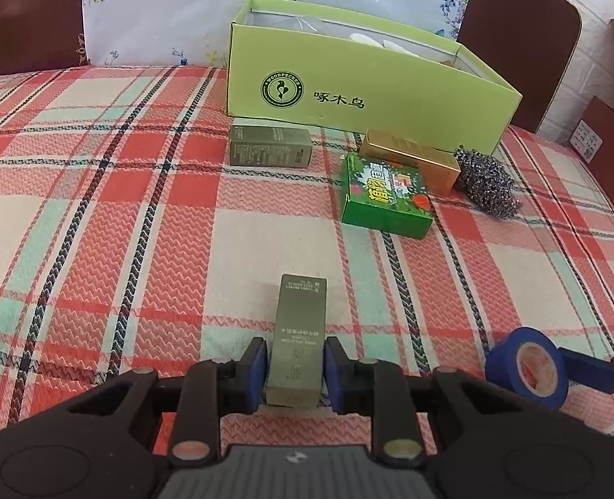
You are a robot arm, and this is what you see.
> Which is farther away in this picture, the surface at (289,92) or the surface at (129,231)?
surface at (289,92)
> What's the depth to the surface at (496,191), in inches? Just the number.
10.8
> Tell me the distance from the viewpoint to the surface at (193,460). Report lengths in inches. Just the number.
2.2
